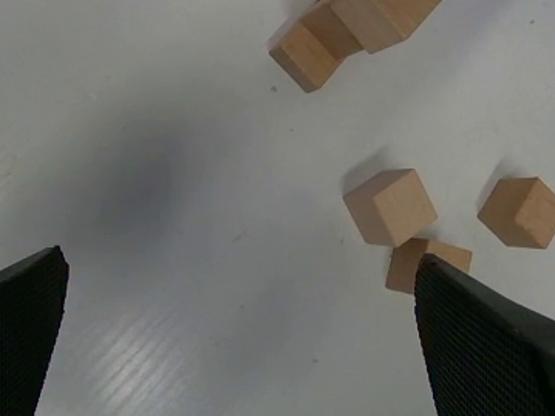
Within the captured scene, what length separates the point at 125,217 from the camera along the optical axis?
28.0 cm

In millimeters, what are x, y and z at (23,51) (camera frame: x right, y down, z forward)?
(-112, -69, 262)

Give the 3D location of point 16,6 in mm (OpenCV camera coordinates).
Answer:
(-116, -89, 261)

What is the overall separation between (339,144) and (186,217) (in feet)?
0.30

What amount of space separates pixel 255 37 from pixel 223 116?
4.5 cm

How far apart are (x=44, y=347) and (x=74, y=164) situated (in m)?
0.15

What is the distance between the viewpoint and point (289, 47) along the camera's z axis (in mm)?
299

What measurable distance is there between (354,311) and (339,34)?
0.14 m

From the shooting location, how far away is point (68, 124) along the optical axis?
0.27m

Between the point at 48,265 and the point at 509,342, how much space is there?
0.10 m

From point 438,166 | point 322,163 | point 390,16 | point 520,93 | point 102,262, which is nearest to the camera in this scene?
point 390,16

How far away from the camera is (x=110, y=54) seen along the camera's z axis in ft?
0.91

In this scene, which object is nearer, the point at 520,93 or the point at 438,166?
the point at 438,166

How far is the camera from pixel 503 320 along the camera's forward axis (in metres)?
0.10

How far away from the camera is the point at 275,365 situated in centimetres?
31.0

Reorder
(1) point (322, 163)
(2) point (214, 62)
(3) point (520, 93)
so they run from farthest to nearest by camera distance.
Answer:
(3) point (520, 93)
(1) point (322, 163)
(2) point (214, 62)

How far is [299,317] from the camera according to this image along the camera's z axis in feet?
1.03

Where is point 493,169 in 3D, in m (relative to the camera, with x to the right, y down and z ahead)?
(0.130, -0.023, 0.366)

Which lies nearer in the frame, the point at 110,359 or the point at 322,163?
the point at 110,359

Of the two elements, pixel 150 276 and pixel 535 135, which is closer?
pixel 150 276

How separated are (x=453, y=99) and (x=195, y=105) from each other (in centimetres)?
15.6

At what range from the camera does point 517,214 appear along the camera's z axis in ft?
1.10

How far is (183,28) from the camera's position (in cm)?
29.0
